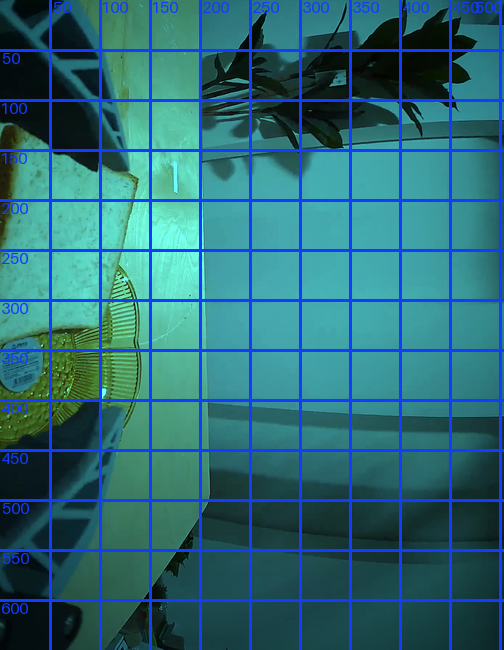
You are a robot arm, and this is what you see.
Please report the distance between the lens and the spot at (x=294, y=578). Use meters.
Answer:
1.83 m
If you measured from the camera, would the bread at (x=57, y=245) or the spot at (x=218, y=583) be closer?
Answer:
the bread at (x=57, y=245)
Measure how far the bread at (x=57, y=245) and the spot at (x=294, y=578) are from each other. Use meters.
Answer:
2.17 m
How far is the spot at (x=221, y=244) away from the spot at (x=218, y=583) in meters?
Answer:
1.92 m
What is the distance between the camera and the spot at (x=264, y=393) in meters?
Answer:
1.74 m
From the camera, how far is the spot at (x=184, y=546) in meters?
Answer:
1.73 m
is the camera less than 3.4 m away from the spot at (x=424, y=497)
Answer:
yes
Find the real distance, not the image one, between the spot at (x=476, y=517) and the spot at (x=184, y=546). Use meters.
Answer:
1.53 m
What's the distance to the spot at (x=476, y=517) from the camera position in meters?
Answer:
1.78 m
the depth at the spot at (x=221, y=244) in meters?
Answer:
1.89 m
